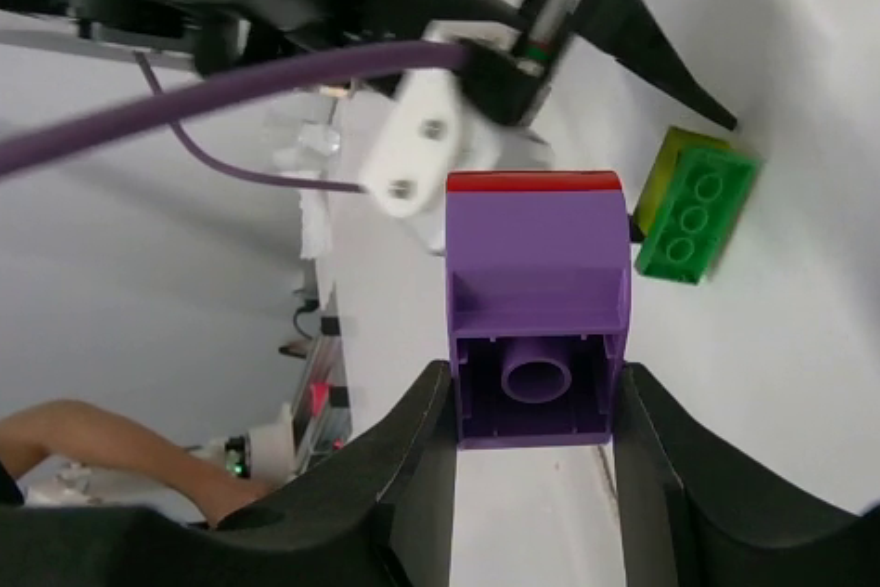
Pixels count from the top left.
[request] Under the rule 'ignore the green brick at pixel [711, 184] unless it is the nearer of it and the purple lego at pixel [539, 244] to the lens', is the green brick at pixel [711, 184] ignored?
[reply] yes
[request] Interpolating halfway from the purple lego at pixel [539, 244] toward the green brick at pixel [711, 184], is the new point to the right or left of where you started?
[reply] right
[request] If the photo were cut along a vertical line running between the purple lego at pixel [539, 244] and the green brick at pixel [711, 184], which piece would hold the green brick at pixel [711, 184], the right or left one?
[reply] right
